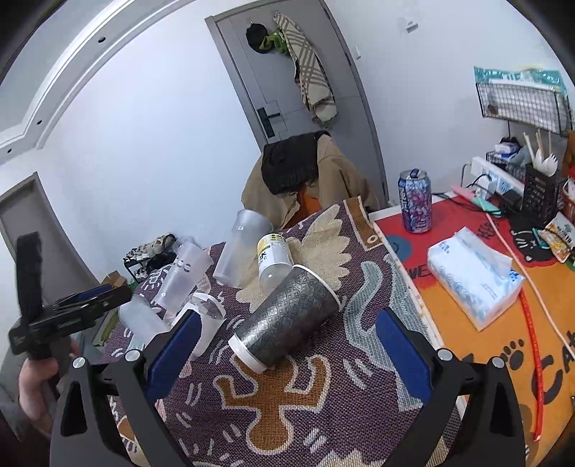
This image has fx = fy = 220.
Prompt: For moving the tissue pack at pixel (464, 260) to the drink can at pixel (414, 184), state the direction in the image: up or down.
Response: up

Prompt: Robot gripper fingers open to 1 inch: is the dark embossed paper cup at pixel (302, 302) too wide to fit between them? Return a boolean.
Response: true

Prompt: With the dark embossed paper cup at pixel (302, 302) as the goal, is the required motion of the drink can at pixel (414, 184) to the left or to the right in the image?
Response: left

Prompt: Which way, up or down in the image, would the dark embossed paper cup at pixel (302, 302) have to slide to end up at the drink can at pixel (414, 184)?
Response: up

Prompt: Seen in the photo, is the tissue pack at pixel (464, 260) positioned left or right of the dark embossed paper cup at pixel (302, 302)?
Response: right

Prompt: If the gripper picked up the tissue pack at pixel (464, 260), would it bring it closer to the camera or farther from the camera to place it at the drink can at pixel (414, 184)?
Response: farther

